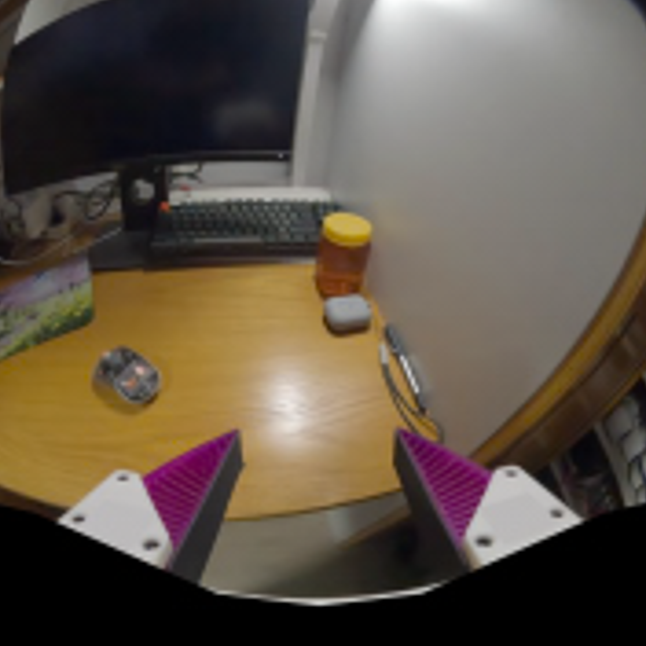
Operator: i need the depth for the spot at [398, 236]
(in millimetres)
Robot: approx. 439 mm
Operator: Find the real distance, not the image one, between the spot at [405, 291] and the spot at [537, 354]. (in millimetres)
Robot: approx. 227 mm
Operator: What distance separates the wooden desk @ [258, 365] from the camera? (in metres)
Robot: approx. 0.405 m
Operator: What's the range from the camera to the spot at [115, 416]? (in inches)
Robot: approx. 12.2 in
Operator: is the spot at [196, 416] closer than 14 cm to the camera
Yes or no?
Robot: no
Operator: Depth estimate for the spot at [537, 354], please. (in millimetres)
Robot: approx. 231 mm
